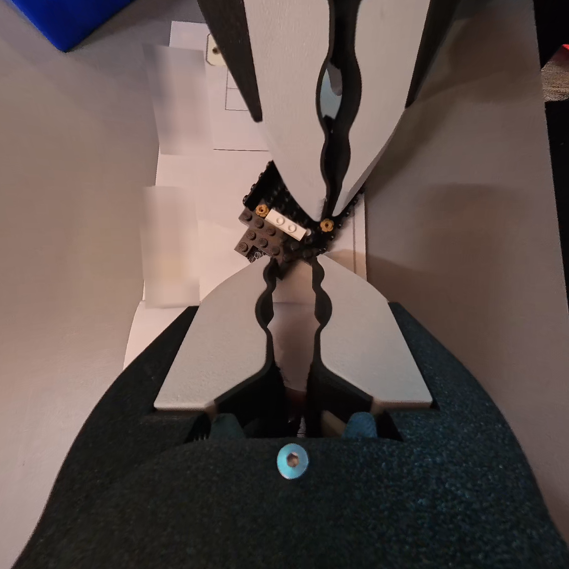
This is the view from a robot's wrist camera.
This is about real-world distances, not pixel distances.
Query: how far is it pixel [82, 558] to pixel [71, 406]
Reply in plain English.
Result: The estimated distance from pixel [71, 406] to pixel [82, 558] is 13.6 centimeters.
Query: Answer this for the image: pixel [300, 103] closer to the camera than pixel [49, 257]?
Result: Yep
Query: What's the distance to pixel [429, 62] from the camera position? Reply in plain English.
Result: Pixel [429, 62] lies at roughly 9.5 centimeters from the camera.
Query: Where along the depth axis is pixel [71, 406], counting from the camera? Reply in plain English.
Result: The depth of pixel [71, 406] is 14.7 centimeters.
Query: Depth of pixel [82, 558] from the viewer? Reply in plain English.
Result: The distance from the camera to pixel [82, 558] is 4.2 centimeters.
